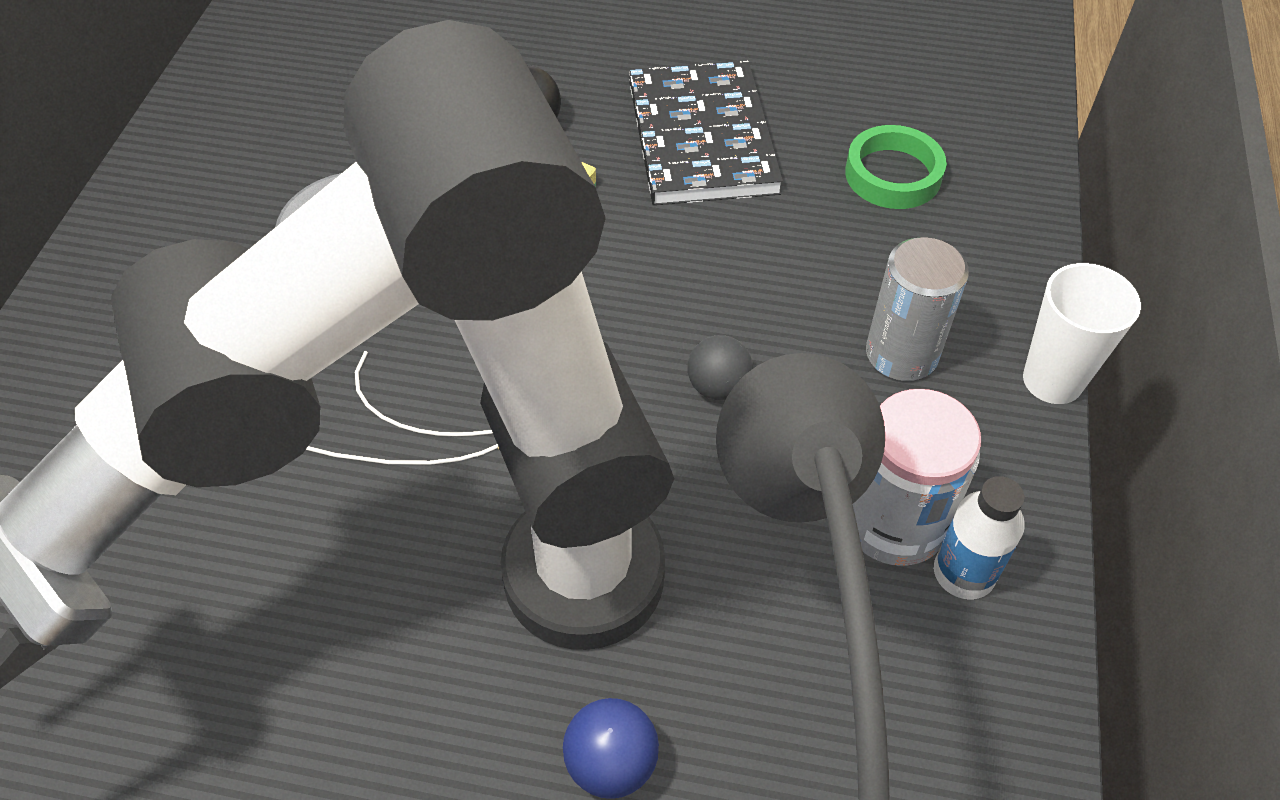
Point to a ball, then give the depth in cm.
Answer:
(718, 366), 98.7 cm

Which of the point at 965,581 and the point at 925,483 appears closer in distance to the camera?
the point at 925,483

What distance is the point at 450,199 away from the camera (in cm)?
49.4

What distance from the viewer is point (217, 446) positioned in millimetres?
645

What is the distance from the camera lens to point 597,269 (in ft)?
3.67

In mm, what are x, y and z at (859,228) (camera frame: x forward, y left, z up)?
(1155, -217, 170)

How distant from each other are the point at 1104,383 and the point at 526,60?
2.537ft

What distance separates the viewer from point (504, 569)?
2.927 feet

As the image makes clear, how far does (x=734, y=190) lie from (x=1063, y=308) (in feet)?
1.12

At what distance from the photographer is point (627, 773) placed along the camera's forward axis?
78.1cm

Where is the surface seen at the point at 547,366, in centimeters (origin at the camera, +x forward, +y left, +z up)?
(63.5, 5.0, 1.8)

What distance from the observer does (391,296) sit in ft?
1.88

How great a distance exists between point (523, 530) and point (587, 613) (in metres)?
0.09

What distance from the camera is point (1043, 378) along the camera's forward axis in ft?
3.31

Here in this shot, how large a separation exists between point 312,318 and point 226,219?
63.6 cm

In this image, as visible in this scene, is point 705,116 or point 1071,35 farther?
point 1071,35

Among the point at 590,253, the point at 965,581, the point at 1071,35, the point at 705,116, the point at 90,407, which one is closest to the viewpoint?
the point at 590,253

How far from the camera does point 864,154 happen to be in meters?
1.21
